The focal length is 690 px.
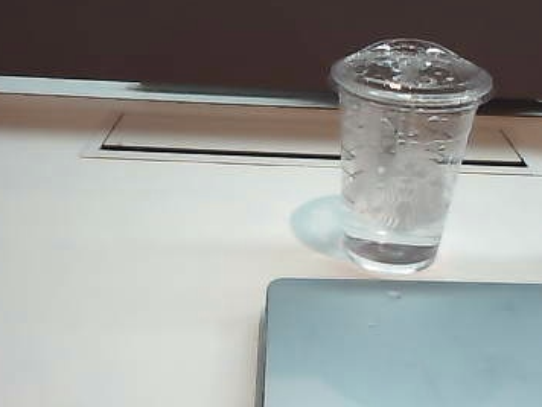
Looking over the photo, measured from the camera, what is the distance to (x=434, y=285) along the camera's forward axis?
1.277 feet

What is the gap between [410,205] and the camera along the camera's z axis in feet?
1.35

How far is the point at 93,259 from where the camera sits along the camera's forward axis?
44.7 cm

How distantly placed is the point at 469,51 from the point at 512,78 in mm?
55

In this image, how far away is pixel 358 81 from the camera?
39.7cm

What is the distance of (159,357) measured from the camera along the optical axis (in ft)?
1.18

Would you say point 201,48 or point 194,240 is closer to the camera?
point 194,240

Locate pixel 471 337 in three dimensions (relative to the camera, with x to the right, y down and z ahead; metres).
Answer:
(0.102, 0.069, 0.346)

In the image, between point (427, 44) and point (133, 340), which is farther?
point (427, 44)

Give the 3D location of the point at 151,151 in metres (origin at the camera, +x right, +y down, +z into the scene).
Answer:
(-0.104, -0.045, 0.611)

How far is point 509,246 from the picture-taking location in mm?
476

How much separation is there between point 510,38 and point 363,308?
0.43 m

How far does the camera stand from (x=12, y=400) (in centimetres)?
33.2

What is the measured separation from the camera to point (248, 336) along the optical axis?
37.8cm

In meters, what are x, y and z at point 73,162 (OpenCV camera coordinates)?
(-0.163, -0.034, 0.585)

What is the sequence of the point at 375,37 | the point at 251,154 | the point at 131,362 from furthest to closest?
the point at 375,37 → the point at 251,154 → the point at 131,362

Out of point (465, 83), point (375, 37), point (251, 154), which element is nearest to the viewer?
point (465, 83)

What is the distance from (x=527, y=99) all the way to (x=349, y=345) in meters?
0.47

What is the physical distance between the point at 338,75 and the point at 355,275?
12.5 centimetres

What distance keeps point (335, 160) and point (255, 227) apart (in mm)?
144

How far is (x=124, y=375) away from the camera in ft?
1.14

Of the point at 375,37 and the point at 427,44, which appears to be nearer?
the point at 427,44

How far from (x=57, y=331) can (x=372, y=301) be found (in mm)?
172
